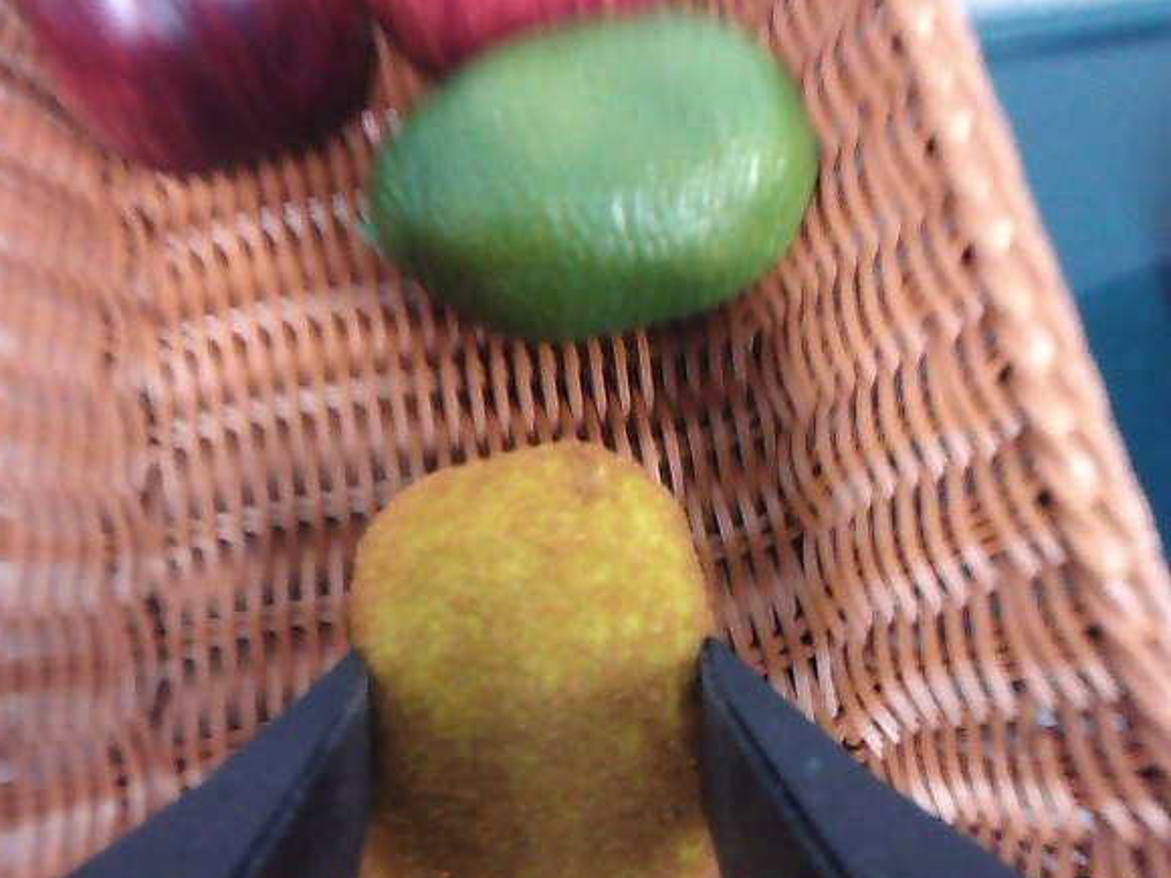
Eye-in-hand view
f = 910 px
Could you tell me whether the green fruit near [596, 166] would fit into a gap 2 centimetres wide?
No.
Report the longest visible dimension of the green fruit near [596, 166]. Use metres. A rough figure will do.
0.08 metres.
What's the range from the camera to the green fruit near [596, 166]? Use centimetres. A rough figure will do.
15 centimetres.
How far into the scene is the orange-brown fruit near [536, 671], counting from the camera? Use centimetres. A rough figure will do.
11 centimetres.
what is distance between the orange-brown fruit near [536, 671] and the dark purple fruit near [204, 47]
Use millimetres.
125 millimetres.
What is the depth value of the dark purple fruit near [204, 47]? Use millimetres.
162 millimetres.
